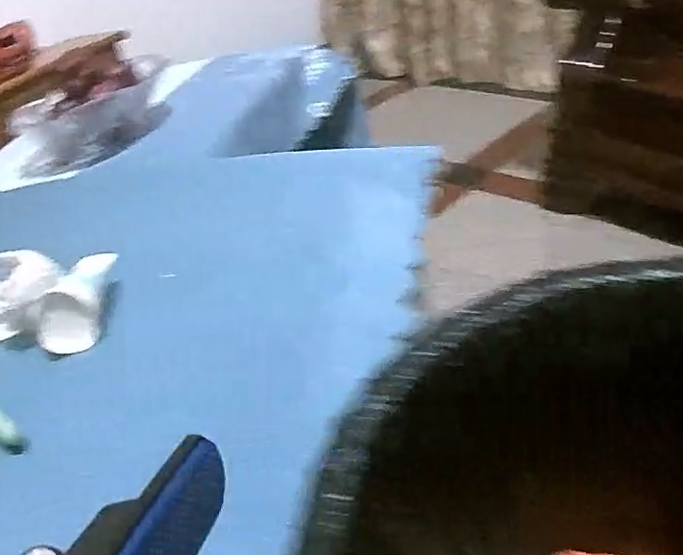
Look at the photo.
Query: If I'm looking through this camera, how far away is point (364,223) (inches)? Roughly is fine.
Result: About 19 inches
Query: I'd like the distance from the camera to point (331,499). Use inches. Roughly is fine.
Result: About 9 inches
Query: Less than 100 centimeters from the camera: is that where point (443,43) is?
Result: No
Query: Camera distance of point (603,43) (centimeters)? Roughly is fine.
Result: About 112 centimeters
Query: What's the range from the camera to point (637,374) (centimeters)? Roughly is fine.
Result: About 32 centimeters
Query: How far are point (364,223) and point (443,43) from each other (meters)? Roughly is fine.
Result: About 2.02 meters
